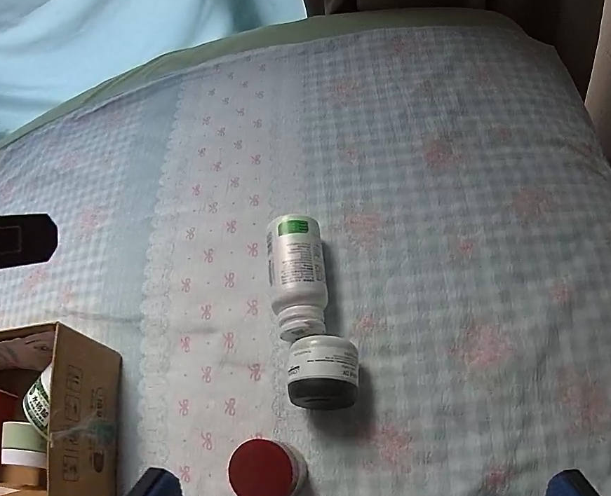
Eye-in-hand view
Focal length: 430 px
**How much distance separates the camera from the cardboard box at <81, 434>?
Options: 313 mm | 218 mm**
313 mm

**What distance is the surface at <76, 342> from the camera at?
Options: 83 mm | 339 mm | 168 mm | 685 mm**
339 mm

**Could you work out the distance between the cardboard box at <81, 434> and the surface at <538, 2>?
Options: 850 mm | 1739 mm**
850 mm

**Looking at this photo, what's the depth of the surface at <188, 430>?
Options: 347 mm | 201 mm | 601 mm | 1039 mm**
347 mm

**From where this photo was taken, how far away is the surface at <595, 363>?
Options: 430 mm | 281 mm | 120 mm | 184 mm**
281 mm

